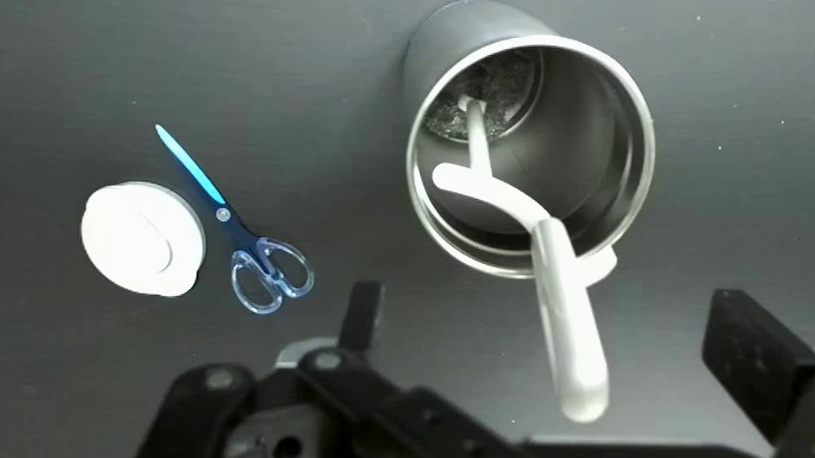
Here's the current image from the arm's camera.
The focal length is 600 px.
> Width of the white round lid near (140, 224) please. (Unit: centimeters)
Best guess: 8.8 cm.
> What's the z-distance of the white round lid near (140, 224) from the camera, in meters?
0.439 m.
